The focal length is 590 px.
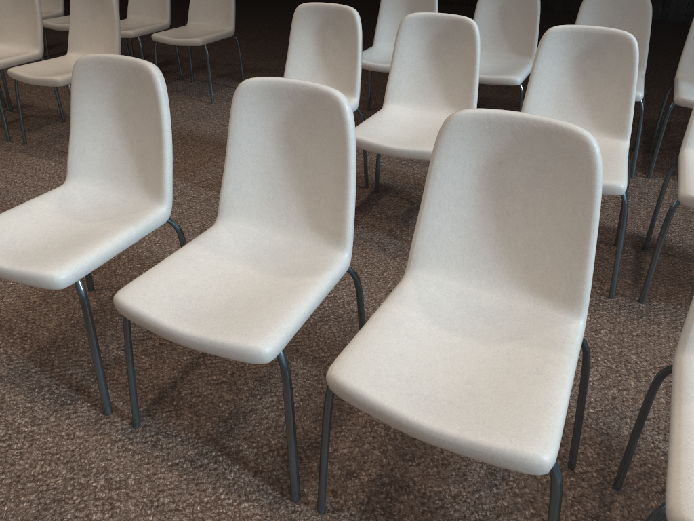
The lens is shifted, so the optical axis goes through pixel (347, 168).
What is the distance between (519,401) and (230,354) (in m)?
0.60

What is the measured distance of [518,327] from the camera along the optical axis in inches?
52.5

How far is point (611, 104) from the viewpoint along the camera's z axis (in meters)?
2.36

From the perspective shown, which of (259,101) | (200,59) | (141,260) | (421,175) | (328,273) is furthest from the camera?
(200,59)

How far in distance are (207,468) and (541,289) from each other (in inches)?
37.6

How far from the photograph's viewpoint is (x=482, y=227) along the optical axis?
1444 mm

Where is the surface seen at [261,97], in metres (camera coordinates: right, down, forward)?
(-0.23, -0.19, 1.62)

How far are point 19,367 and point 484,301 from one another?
1.45 m

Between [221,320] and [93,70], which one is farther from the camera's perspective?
[93,70]

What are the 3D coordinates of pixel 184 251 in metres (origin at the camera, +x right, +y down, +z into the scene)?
(-0.43, 0.22, 1.59)

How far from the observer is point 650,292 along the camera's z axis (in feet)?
7.33

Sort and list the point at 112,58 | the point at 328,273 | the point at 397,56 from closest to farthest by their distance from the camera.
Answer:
the point at 328,273
the point at 112,58
the point at 397,56

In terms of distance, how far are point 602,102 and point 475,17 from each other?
1.50 metres

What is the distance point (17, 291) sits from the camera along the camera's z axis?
221cm

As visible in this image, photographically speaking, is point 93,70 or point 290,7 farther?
point 290,7

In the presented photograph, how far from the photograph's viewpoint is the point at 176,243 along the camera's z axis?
2538mm

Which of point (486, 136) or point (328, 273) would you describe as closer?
point (486, 136)

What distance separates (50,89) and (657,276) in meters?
4.36

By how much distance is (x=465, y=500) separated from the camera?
4.74 ft

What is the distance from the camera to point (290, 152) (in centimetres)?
165

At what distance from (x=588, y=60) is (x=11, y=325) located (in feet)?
7.72

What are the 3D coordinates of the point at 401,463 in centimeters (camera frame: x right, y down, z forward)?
(14, 76, 154)

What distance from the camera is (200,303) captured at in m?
1.41
